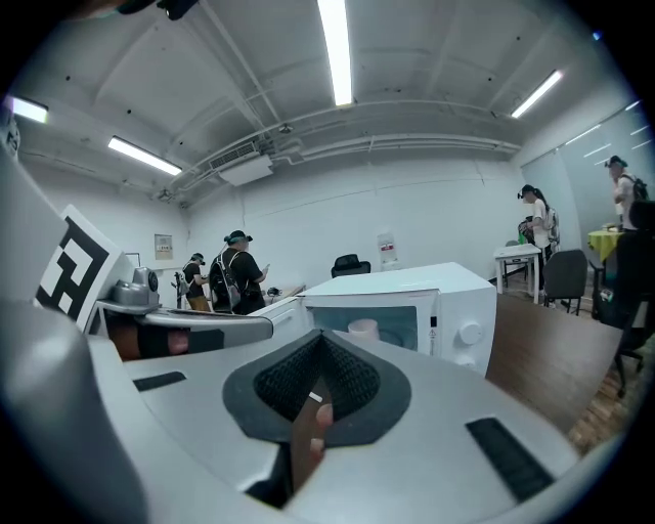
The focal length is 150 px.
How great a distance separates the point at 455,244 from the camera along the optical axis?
7.264ft

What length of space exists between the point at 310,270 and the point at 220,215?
2410 mm

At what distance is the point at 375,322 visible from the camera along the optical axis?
0.393 m

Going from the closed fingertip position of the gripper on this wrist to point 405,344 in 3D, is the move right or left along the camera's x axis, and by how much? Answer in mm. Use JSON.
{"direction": "right", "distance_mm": 251}

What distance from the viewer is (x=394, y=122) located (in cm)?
206.9

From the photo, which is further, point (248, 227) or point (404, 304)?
point (248, 227)

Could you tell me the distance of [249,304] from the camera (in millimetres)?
1537

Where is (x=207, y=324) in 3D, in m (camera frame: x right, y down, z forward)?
(-0.090, 0.051, 0.096)

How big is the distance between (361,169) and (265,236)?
2.170 metres

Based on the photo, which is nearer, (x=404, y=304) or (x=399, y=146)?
(x=404, y=304)

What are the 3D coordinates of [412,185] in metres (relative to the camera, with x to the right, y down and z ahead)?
(1.530, -1.273, 2.363)

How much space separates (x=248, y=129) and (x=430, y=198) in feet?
10.984

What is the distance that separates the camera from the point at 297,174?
2708 millimetres

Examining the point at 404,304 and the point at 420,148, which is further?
the point at 420,148

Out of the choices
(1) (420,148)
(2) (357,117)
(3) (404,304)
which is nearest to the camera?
(3) (404,304)

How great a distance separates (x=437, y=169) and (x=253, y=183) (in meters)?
3.623

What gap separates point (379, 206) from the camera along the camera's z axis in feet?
8.094

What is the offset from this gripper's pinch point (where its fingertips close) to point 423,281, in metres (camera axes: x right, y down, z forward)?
(0.219, -0.001, 0.196)

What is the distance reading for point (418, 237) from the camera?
2342mm

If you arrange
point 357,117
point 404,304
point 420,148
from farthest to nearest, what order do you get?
point 420,148, point 357,117, point 404,304

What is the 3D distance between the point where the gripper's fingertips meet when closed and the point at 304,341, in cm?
1.7

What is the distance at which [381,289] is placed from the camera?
0.324 m

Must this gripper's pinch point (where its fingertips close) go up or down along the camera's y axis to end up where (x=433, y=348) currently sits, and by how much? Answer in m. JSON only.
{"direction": "down", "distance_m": 0.130}

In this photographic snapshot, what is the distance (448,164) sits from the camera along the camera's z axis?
222.6 cm

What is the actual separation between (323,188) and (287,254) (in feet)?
4.435

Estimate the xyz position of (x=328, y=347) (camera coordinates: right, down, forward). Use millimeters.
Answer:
(2, 60, 95)

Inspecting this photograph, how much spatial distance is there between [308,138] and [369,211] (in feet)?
5.459
